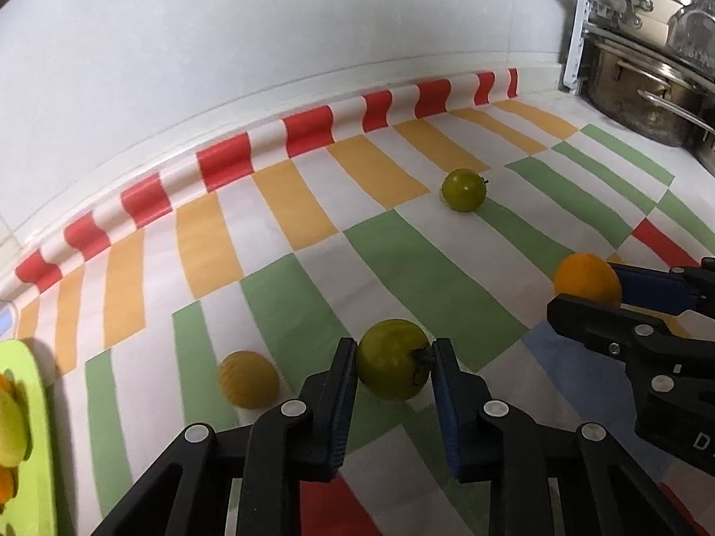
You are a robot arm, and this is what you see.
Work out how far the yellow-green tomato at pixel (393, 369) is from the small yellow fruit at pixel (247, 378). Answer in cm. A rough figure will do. 6 centimeters
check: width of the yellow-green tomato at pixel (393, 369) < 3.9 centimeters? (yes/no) Yes
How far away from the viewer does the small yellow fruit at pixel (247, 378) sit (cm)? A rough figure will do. 12 centimeters
